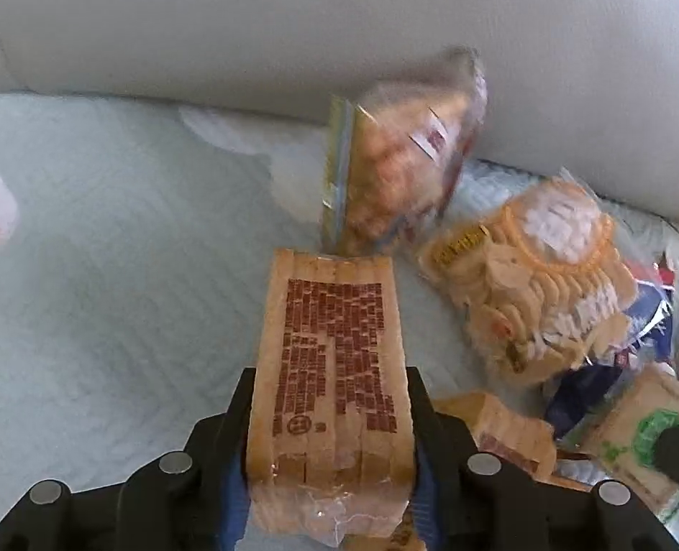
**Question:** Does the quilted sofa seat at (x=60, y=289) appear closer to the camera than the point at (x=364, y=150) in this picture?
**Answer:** nope

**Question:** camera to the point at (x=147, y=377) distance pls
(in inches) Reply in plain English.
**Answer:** The distance from the camera to the point at (x=147, y=377) is 6.1 in.

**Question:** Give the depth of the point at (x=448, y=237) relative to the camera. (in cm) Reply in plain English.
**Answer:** In this image, the depth of the point at (x=448, y=237) is roughly 18.1 cm.

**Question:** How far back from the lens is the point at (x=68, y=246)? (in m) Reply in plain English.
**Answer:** Relative to the camera, the point at (x=68, y=246) sits at a depth of 0.164 m.

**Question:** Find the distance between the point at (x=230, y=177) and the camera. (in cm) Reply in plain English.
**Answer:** Along the camera's viewing axis, the point at (x=230, y=177) is 19.8 cm out.

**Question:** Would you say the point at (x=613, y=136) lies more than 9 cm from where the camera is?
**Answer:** yep

